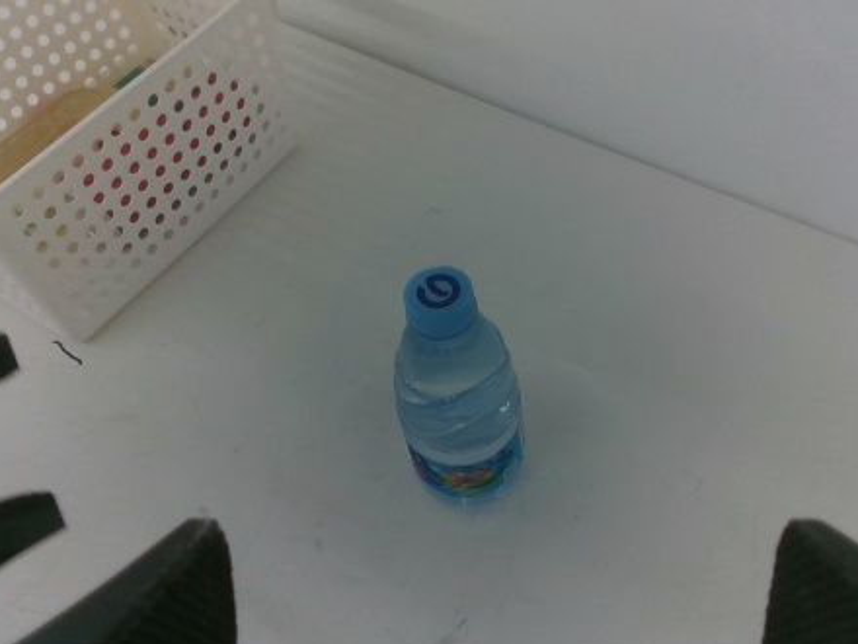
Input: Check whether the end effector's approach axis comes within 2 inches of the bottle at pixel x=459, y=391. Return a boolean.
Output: False
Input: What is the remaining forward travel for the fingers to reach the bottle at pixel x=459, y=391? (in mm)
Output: 277 millimetres from the fingertips.
